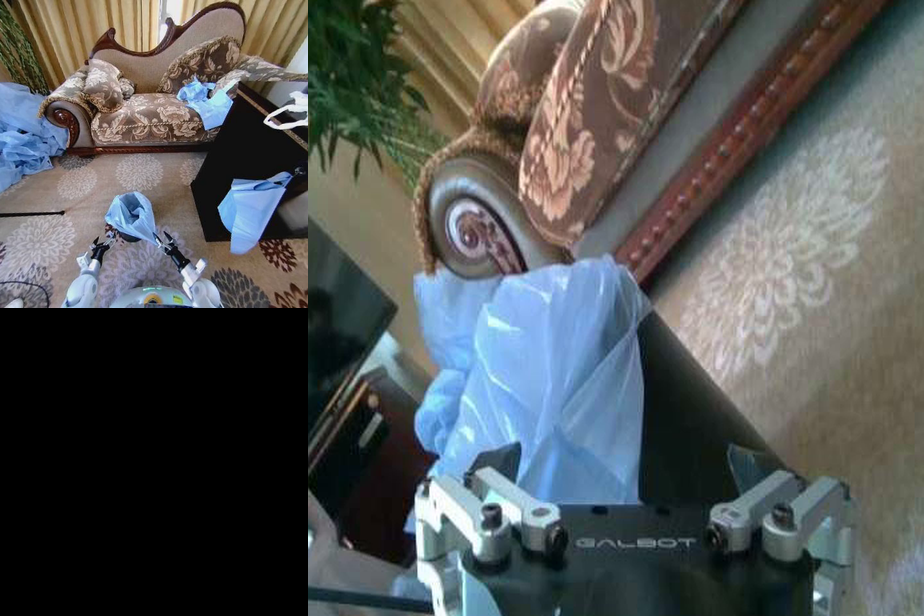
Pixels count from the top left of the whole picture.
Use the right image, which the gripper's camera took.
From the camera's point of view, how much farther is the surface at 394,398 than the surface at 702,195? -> That's about 1390 mm.
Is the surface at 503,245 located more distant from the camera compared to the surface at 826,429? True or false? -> true
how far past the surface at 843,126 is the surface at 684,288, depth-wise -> Something like 238 mm.
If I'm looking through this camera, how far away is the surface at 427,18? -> Looks like 2503 mm.
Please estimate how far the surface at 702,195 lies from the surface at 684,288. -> approx 182 mm
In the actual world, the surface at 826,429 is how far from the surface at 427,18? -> That's roughly 2797 mm.
